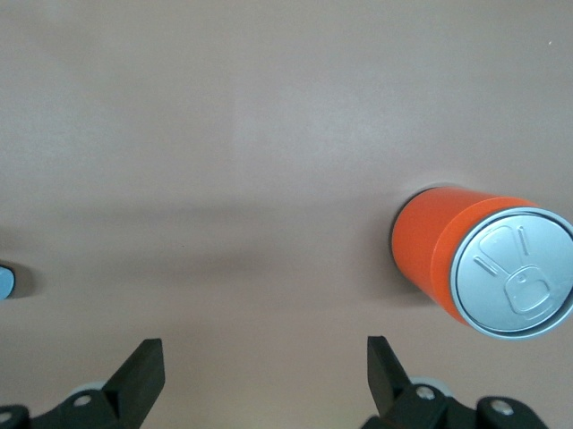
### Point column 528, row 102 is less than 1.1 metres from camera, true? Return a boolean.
True

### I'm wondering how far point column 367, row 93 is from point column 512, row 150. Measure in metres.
Approx. 0.268 metres

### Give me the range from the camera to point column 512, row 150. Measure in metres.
Approx. 0.584 metres

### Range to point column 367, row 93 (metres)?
Approx. 0.567 metres

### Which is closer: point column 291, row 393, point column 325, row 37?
Point column 325, row 37

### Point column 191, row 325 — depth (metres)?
Approx. 0.627 metres

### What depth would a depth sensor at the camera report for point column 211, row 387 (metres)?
Approx. 0.647 metres

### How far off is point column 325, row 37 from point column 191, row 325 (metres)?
Approx. 0.545 metres

